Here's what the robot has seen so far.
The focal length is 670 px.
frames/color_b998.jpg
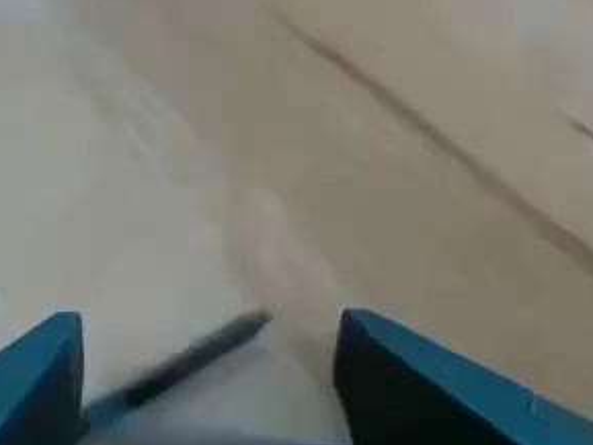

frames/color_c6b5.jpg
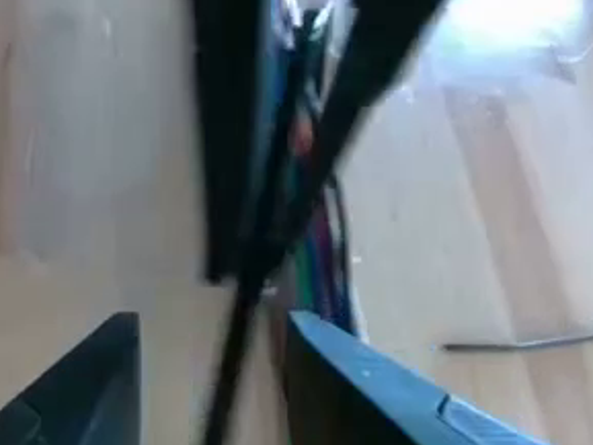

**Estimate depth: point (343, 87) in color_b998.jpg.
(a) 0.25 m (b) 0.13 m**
b

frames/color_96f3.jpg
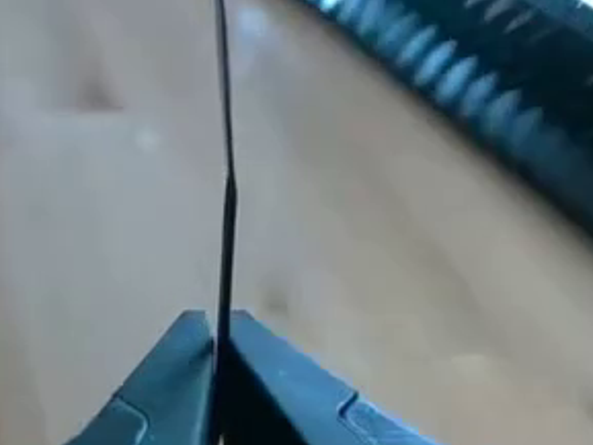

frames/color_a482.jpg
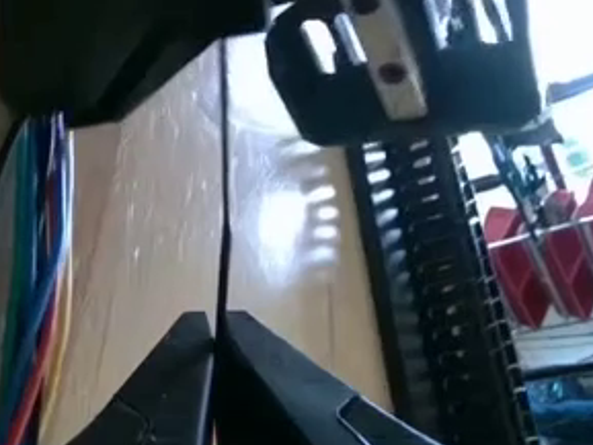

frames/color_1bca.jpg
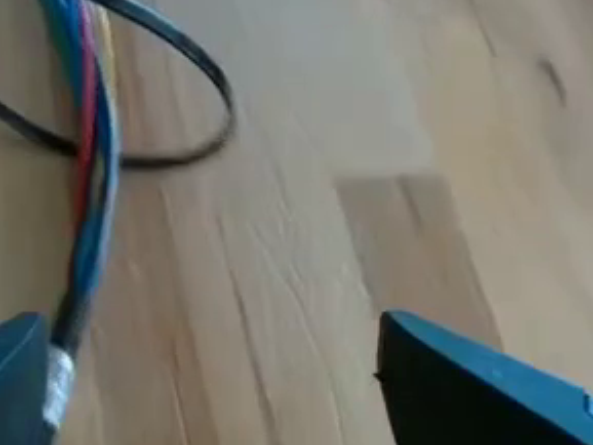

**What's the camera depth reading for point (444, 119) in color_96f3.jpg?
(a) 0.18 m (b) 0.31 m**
b

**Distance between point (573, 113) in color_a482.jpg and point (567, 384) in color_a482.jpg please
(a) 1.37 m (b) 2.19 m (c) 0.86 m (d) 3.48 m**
a

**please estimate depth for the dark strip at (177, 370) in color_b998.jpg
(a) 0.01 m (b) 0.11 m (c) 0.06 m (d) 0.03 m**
b

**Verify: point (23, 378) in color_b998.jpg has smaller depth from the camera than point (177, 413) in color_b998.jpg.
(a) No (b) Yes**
b

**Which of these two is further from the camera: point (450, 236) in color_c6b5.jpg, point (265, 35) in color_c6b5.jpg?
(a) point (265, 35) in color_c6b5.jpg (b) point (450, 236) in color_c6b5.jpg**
b

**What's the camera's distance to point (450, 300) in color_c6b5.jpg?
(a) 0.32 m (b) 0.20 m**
b

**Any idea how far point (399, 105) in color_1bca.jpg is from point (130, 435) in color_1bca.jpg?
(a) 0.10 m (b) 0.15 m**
b

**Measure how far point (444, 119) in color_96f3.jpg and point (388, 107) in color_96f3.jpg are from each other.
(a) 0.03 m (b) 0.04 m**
a

